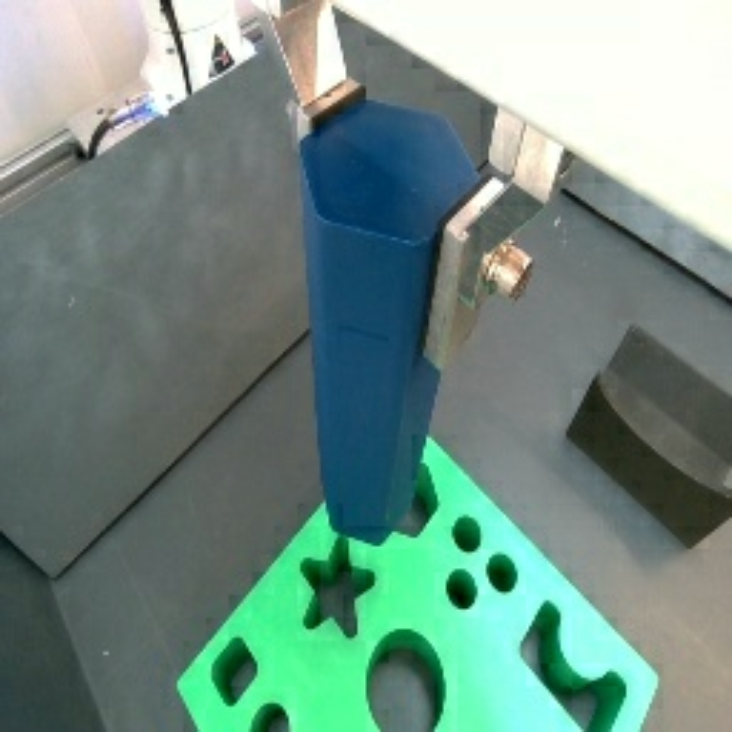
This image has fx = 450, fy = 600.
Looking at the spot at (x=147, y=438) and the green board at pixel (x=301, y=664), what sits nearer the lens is the green board at pixel (x=301, y=664).
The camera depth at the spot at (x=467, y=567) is 32.9 centimeters.
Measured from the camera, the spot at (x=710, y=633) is 34.5 centimeters away.
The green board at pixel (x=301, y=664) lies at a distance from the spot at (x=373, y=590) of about 6.2 centimeters.
